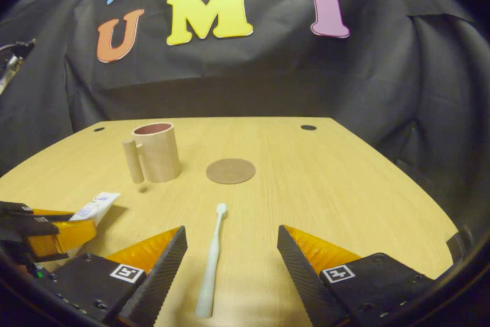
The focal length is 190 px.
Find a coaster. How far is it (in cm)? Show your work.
Pixel: (230, 171)
Endpoints: (206, 171), (255, 171)
Size in the image = 255 - 206 = 49 px
True size ~ 9.3 cm
Distance from the camera = focal length * true size / size in the image = 190 * 9.3 / 49 = 36.1 cm
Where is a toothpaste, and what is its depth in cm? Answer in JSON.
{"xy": [95, 208], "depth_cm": 18.8}
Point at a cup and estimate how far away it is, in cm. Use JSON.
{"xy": [154, 154], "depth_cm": 29.6}
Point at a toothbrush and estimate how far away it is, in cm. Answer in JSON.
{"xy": [212, 261], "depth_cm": 15.7}
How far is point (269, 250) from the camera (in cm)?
17.5
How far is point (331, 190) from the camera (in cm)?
26.8
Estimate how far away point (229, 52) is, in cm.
63.3
